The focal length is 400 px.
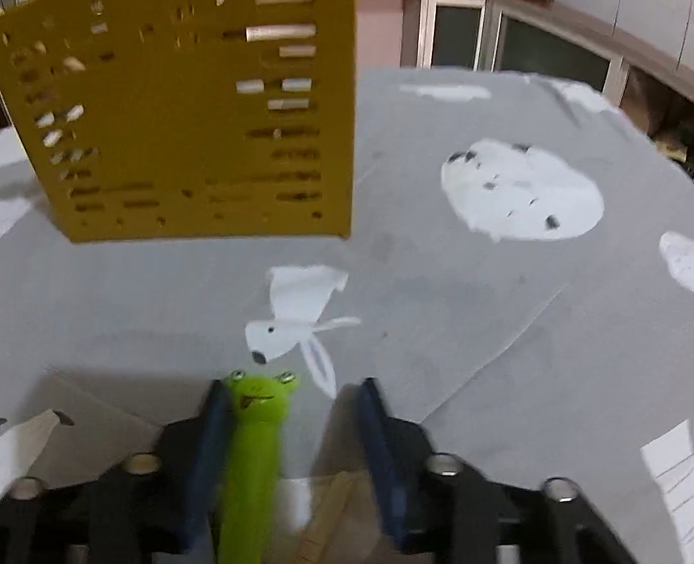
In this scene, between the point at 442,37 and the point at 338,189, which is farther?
the point at 442,37

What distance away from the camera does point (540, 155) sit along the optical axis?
0.798ft

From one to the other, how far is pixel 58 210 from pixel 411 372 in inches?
7.05

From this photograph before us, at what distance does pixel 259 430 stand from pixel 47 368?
0.314ft

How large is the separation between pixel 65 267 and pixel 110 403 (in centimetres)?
8.6

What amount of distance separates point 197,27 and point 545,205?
0.193 m

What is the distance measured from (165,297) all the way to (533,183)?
0.687 feet

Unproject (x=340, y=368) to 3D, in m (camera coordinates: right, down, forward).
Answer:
(-0.002, 0.030, 0.138)

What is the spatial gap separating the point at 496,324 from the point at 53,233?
227 mm

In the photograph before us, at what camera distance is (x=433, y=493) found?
0.243 ft

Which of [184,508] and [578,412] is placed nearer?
[184,508]

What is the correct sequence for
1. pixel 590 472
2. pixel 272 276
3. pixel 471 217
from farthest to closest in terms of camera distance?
1. pixel 471 217
2. pixel 272 276
3. pixel 590 472

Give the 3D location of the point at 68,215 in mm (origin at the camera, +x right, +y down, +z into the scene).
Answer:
(-137, -34, 164)

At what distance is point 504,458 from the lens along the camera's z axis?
118mm

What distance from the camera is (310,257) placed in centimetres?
17.3

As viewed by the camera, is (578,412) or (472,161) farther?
(472,161)

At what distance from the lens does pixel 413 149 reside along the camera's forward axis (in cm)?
23.3

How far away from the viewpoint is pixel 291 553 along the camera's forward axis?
0.316ft

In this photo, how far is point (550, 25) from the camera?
980mm

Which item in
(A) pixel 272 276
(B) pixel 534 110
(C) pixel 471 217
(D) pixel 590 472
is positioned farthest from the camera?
(B) pixel 534 110

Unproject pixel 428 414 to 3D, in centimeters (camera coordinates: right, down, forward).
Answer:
(2.8, 4.4, 12.8)

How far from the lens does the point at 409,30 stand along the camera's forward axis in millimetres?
1114

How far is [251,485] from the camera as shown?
0.098 metres
